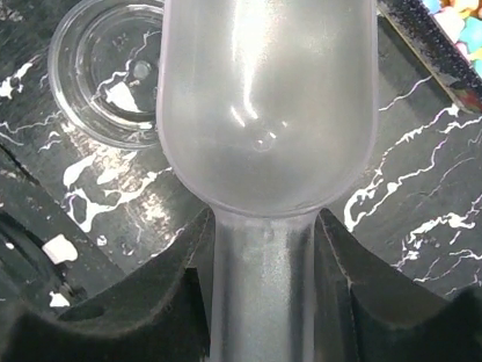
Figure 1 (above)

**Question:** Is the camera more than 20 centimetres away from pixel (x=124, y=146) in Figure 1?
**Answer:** yes

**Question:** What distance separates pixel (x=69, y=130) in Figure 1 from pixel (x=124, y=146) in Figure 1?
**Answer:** 3.5 centimetres

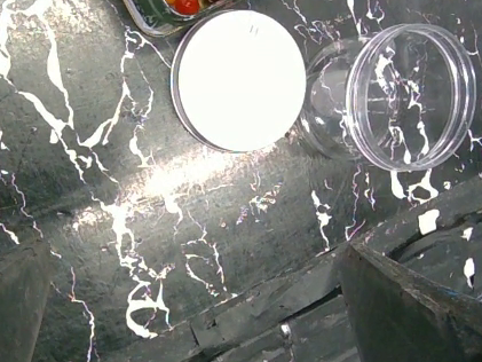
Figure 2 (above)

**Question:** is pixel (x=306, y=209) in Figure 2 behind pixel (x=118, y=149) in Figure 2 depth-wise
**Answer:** yes

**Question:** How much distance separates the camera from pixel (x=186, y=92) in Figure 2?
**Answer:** 28.0 centimetres

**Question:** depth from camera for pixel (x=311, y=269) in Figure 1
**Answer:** 12.5 centimetres

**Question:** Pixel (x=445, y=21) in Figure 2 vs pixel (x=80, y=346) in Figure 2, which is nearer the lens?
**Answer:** pixel (x=80, y=346) in Figure 2

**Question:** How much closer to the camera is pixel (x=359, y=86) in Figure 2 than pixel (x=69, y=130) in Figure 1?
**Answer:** 4.7 centimetres

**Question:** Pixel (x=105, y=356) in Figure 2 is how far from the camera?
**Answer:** 29.2 centimetres

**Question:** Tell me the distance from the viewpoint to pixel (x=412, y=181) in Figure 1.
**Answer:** 34.5 centimetres

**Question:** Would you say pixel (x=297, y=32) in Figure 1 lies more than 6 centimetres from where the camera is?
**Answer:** yes

